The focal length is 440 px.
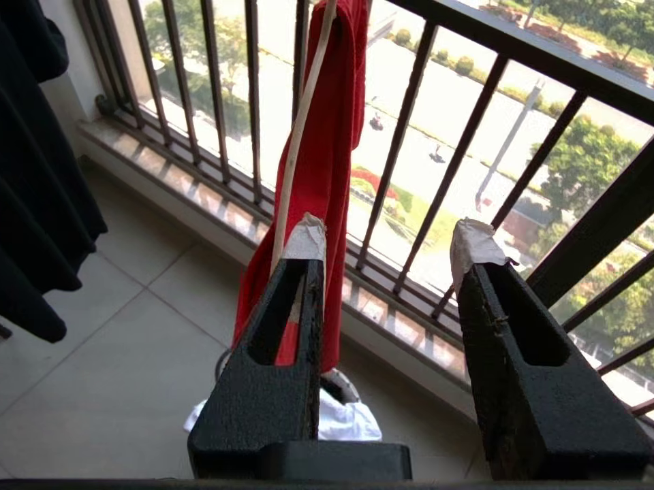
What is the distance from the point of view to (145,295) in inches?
60.70

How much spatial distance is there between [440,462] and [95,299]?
123.4 centimetres

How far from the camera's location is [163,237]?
65.48 inches

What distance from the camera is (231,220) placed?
138.9 cm

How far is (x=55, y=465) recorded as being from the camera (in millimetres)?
1256

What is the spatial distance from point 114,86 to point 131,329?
83.4cm

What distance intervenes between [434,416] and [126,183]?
1.377 m

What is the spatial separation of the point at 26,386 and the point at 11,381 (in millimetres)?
55

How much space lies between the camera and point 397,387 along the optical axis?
4.451 ft

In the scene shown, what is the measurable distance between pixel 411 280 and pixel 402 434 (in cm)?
47.2

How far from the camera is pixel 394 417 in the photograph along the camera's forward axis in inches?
51.65

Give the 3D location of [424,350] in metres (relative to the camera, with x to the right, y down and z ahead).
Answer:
(0.265, 0.286, 1.171)

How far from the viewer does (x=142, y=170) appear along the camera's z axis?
4.924 ft

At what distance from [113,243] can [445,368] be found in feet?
4.099

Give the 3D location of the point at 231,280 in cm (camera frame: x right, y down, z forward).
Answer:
(-33.0, 12.6, 156.3)

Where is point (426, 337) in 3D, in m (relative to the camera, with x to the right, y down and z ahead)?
(0.274, 0.254, 1.194)

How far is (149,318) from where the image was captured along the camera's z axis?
1496 millimetres

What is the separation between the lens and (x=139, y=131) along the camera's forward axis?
1.544 m
